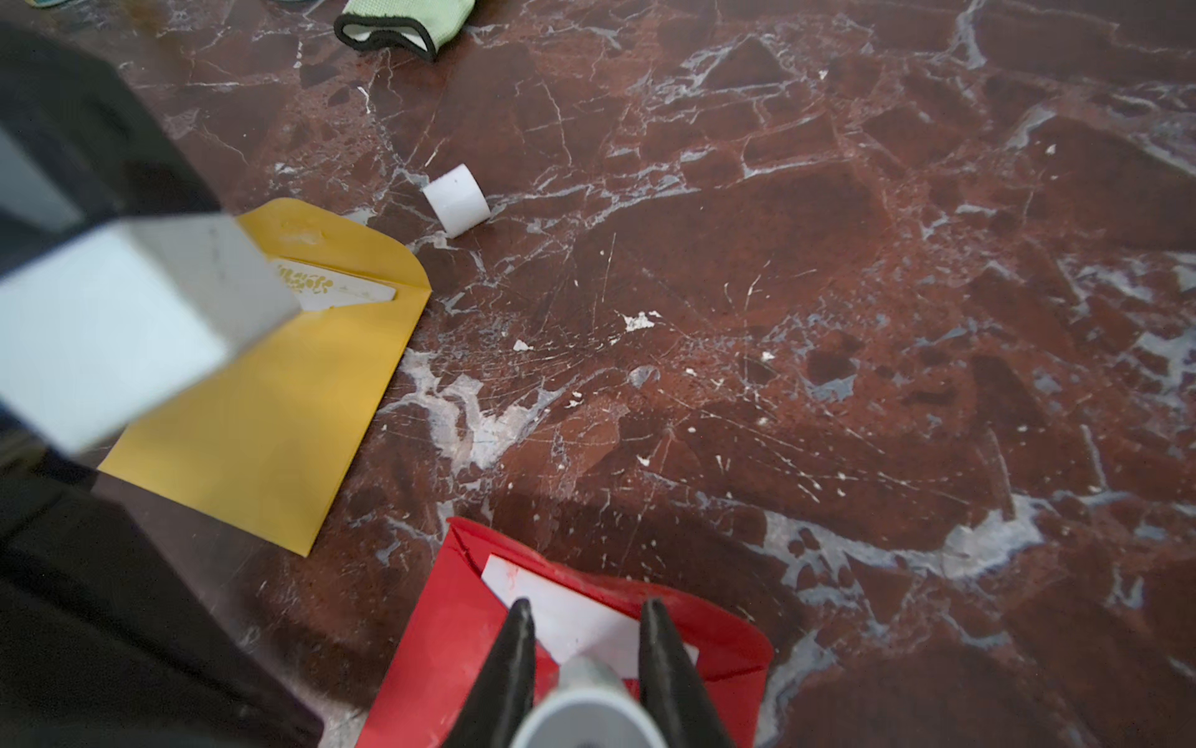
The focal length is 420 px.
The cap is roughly 2.2 centimeters across.
